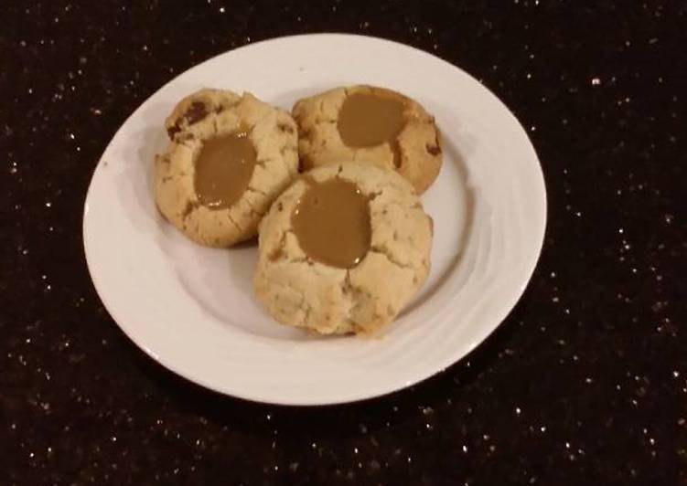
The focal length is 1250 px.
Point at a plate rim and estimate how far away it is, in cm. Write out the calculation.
Location: (359, 394)
Opposite edges: (89, 273), (546, 226)
Apparent size = √((546 - 89)² + (273 - 226)²) = 459 px
True size ≈ 16.2 cm
Distance from the camera = focal length · true size / apparent size = 1250 · 16.2 / 459 = 44.1 cm
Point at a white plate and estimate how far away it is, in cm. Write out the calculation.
Location: (219, 282)
Opposite edges: (94, 282), (541, 187)
Apparent size = √((541 - 94)² + (282 - 187)²) = 457 px
True size ≈ 17.3 cm
Distance from the camera = focal length · true size / apparent size = 1250 · 17.3 / 457 = 47.3 cm
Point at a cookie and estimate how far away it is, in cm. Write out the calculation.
Location: (343, 250)
Opposite edges: (268, 311), (414, 194)
Apparent size = √((414 - 268)² + (311 - 194)²) = 187 px
True size ≈ 6.7 cm
Distance from the camera = focal length · true size / apparent size = 1250 · 6.7 / 187 = 44.8 cm
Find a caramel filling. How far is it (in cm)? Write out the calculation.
Location: (333, 223)
Opposite edges: (323, 182), (345, 268)
Apparent size = √((345 - 323)² + (268 - 182)²) = 89 px
True size ≈ 3.2 cm
Distance from the camera = focal length · true size / apparent size = 1250 · 3.2 / 89 = 44.9 cm
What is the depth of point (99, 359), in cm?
47.8
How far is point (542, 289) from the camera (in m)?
0.480
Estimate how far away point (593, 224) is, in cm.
49.5
